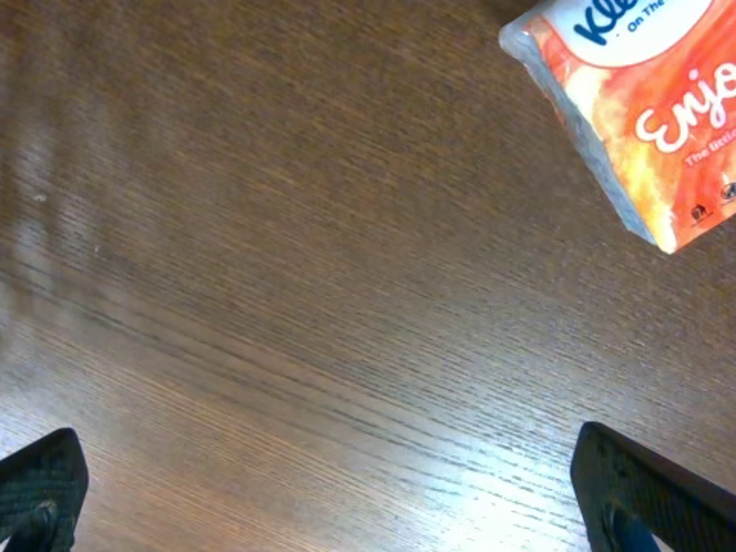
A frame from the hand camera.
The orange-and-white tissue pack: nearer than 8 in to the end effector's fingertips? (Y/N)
Y.
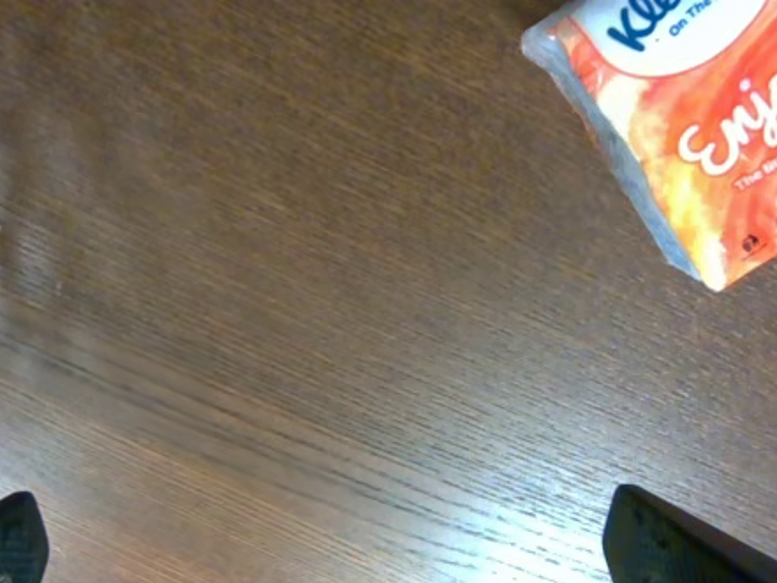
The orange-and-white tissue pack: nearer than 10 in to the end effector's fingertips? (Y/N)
Y.
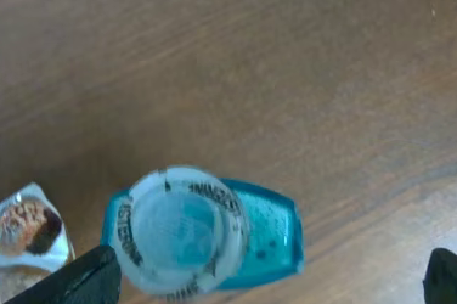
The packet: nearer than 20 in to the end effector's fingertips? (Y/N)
Y.
